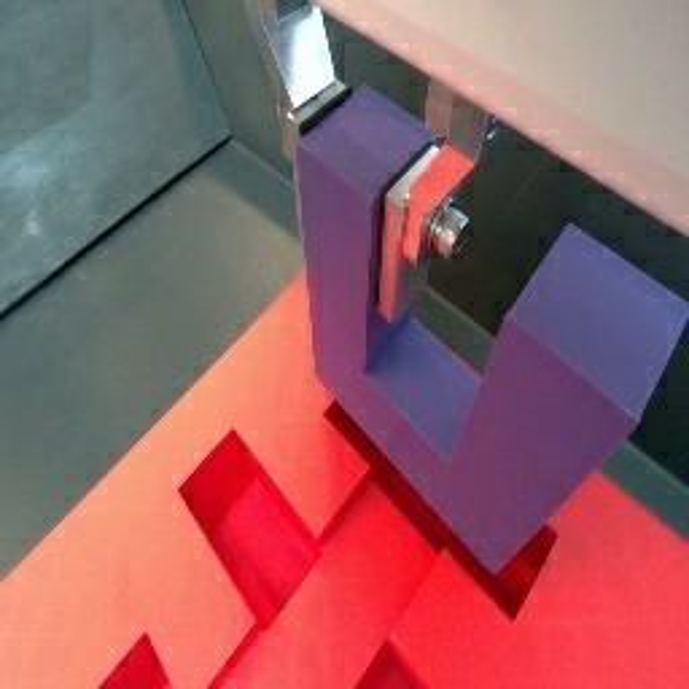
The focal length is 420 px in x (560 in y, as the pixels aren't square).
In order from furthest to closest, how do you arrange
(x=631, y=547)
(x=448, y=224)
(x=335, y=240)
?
(x=631, y=547) > (x=335, y=240) > (x=448, y=224)

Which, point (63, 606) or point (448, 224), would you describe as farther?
point (63, 606)

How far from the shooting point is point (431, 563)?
17.9 centimetres

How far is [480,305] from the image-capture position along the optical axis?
0.281 metres

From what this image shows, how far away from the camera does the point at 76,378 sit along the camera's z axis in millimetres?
307

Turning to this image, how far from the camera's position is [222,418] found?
214 mm

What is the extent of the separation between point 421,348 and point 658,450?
15.6 cm

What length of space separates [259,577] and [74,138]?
337 mm

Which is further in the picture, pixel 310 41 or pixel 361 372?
pixel 361 372

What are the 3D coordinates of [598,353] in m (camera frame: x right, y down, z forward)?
(0.058, 0.002, 0.092)

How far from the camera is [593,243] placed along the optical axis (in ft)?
0.346

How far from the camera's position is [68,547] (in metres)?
0.190

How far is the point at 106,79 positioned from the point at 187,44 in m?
0.082

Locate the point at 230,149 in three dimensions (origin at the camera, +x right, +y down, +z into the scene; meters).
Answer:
(-0.108, -0.147, 0.422)

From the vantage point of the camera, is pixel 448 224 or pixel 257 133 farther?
pixel 257 133

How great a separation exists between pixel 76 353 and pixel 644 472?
382 mm

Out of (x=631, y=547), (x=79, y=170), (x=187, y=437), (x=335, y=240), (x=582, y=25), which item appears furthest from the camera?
(x=79, y=170)

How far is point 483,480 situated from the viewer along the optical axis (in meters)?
0.140

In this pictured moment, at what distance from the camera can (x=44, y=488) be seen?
267 millimetres

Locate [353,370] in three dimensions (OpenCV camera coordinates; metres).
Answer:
(0.007, 0.008, 0.174)

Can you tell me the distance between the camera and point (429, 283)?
1.005 ft

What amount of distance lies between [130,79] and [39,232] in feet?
0.446

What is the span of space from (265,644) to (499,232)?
21.1 cm
